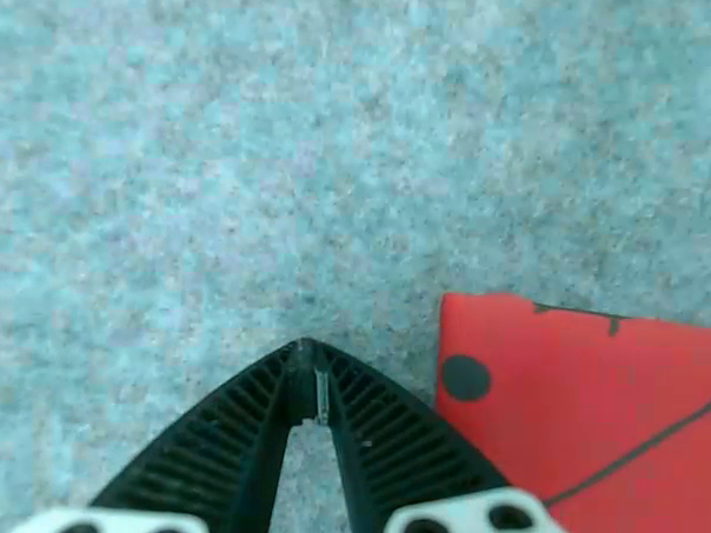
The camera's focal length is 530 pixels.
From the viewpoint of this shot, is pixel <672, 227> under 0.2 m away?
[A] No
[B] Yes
[B] Yes
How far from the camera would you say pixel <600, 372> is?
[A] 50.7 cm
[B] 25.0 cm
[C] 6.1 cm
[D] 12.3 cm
[D] 12.3 cm
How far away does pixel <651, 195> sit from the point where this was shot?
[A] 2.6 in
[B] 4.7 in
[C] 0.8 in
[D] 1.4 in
[B] 4.7 in
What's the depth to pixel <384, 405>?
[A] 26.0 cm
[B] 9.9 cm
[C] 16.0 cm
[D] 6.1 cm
[B] 9.9 cm
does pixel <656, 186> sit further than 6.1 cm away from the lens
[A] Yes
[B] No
[A] Yes
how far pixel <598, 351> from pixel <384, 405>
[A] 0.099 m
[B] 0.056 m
[B] 0.056 m
